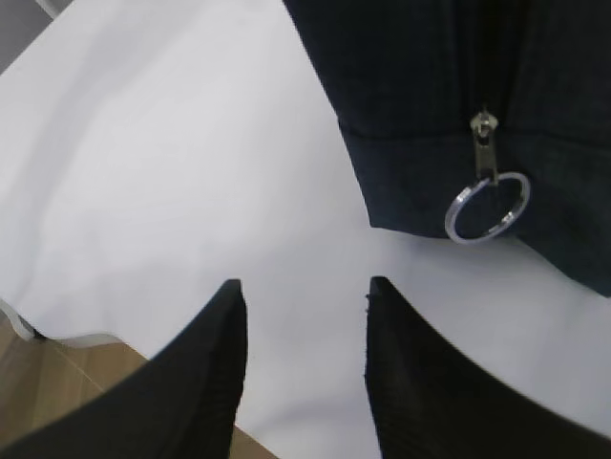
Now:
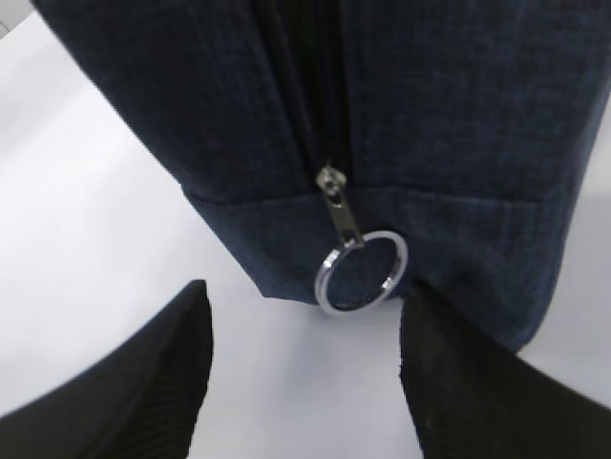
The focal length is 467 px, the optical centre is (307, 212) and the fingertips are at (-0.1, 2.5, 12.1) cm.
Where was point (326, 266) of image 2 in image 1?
[459, 199]
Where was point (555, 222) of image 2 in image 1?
out of view
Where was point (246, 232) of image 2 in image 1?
[390, 166]
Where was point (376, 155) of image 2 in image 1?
[532, 106]
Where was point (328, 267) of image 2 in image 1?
[461, 200]
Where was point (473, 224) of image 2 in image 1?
[607, 176]
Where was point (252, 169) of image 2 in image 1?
[413, 110]
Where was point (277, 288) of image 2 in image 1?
[393, 218]
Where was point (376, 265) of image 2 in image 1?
[496, 203]
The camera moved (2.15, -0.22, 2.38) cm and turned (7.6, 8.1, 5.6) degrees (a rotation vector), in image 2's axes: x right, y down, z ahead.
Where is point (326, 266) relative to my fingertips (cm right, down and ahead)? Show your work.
In image 1: (459, 199)
Lens distortion: small
With the camera's turn undone = (459, 199) rotated by (-7.6, -8.1, -5.6) degrees = (390, 249)
Disparity in x = 390 - 326 = 64 px
Pixels from centre = 390 - 307 = 83 px
Depth = (focal length * move right - pixels from centre * move ahead) / disparity = (467 * 2.15 - 83 * 2.38) / 64 = (1004.05 - 197.54) / 64 = 806.51 / 64 = 12.6 cm
Right of the camera = (x - centre x) * depth / focal length = (326 - 307) * 12.6 / 467 = 0.5 cm
Down from the camera = (y - centre y) * depth / focal length = (266 - 212) * 12.6 / 467 = 1.5 cm
Offset = (right, down, depth) - fingertips = (0.5, 1.5, 12.6) - (-0.1, 2.5, 12.1) = (0.6, -1.0, 0.5) cm
If I closed now, would that point be between the fingertips? maybe
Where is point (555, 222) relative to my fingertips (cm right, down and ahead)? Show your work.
In image 1: out of view, so can't triangulate
Depth: about 10.4 cm
Right of the camera = (x - centre x) * depth / focal length = (555 - 307) * 10.4 / 467 = 5.5 cm
Down from the camera = (y - centre y) * depth / focal length = (222 - 212) * 10.4 / 467 = 0.2 cm
Offset = (right, down, depth) - fingertips = (5.5, 0.2, 10.4) - (-0.1, 2.5, 12.1) = (5.6, -2.3, -1.7) cm
If I closed now, would that point be between the fingertips? no
